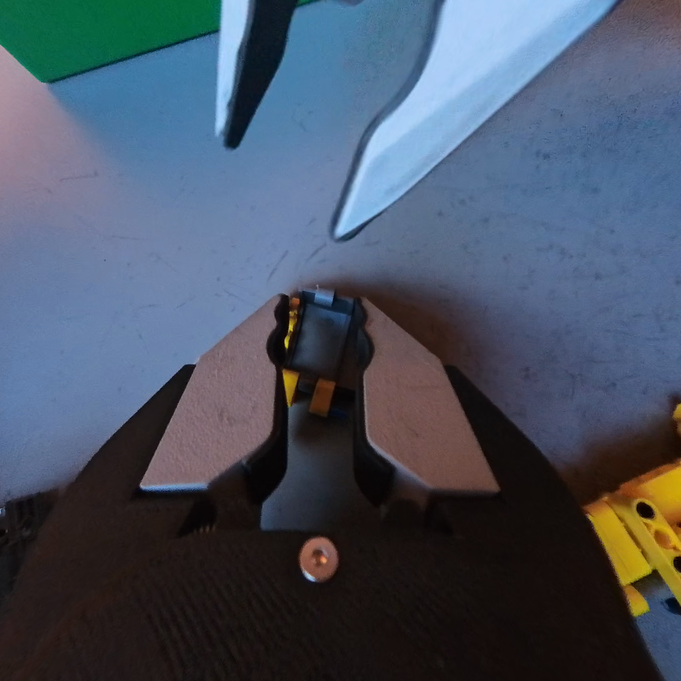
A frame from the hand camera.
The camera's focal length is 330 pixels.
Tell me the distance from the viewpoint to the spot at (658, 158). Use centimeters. 17.2
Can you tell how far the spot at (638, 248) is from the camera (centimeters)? 16.3
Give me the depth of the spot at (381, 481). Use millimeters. 72
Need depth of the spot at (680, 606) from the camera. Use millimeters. 117
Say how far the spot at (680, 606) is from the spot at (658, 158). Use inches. 7.6
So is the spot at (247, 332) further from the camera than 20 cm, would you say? no
